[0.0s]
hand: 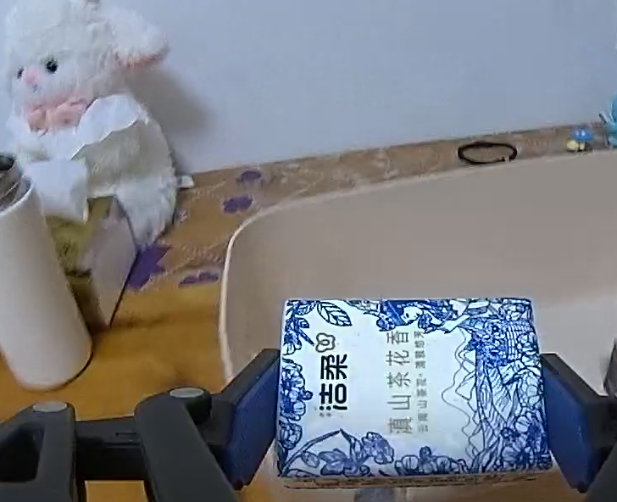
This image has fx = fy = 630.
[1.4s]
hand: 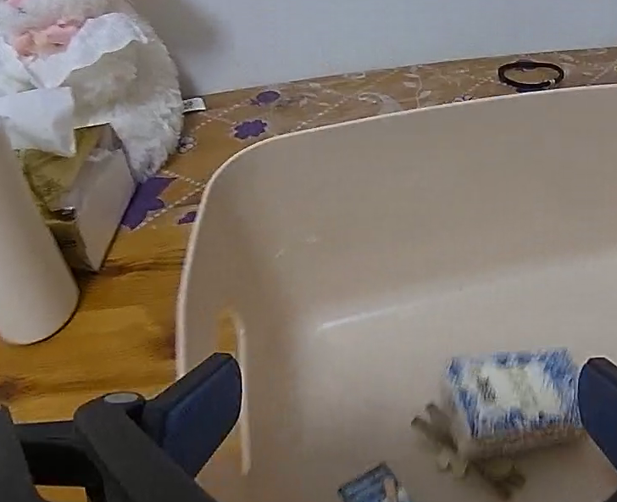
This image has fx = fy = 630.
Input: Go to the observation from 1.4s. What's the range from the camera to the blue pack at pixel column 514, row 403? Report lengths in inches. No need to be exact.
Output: 10 inches.
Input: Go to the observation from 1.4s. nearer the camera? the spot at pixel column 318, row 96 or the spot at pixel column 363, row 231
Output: The spot at pixel column 363, row 231.
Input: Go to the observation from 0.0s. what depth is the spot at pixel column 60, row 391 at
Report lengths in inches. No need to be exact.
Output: 16 inches.
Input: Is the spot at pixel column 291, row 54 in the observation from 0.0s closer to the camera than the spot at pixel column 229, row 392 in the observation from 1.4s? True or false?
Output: False.
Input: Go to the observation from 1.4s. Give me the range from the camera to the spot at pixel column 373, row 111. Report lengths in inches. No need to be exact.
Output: 21 inches.
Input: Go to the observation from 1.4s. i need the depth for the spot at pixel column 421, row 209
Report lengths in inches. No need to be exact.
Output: 12 inches.
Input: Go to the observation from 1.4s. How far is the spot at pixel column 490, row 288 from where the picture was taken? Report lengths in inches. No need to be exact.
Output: 14 inches.
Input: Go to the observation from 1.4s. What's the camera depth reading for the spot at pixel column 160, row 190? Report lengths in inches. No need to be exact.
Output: 19 inches.
